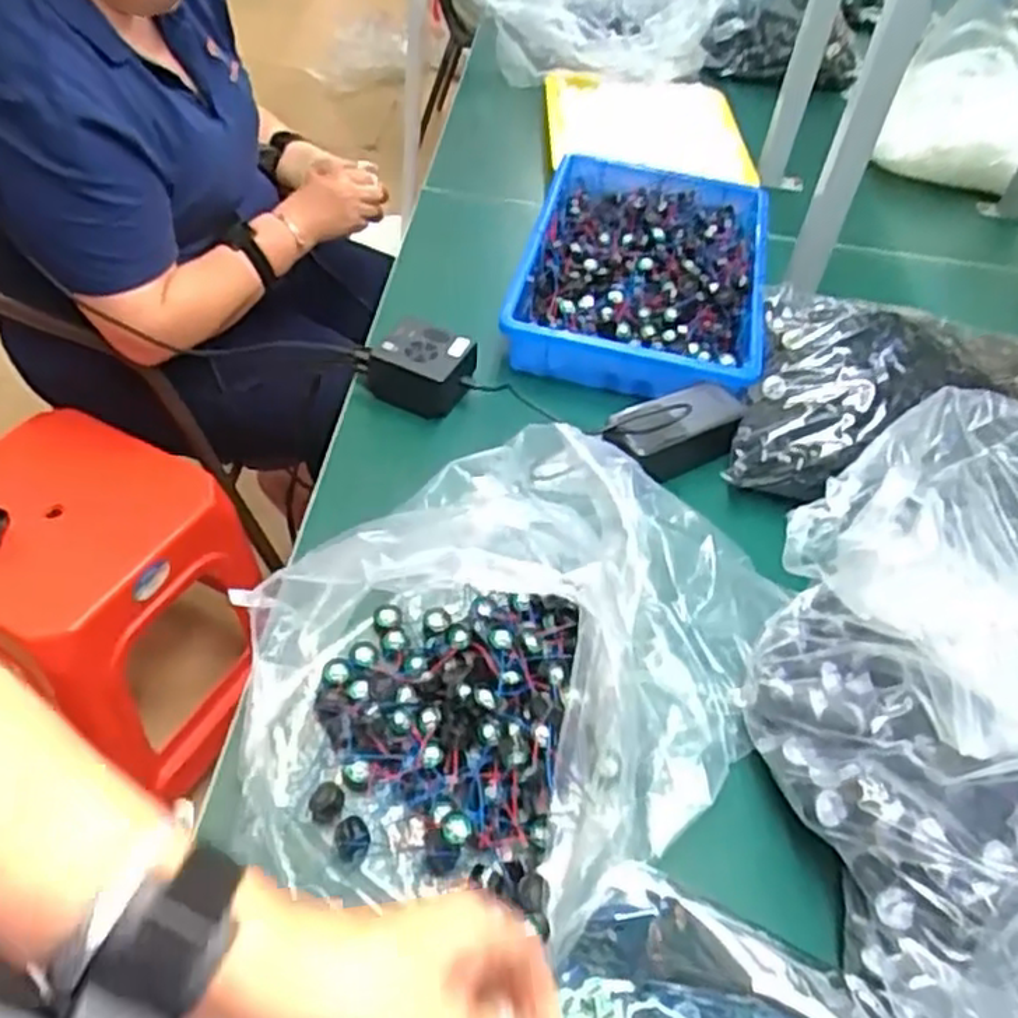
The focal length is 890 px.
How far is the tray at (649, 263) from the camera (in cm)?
95.7
